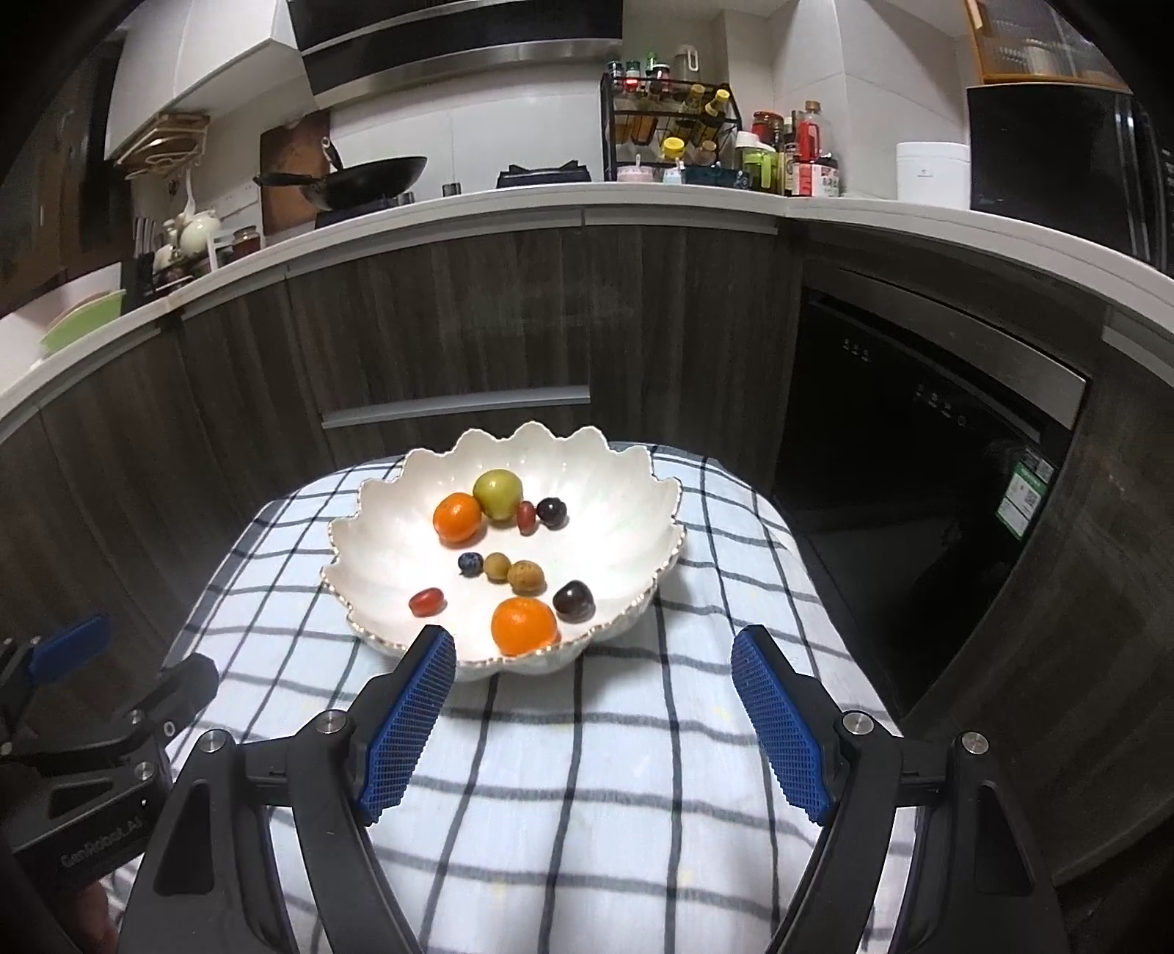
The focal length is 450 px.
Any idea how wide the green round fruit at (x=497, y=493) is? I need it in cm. About 4.2 cm across.
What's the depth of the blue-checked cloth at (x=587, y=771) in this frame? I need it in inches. The depth is 9.1 in.
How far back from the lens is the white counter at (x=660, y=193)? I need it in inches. Somewhere near 24.1 in.
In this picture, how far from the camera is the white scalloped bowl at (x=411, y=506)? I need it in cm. Approximately 40.5 cm.
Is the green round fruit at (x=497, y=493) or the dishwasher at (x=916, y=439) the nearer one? The green round fruit is closer to the camera.
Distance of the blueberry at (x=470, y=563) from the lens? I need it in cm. About 35.6 cm.
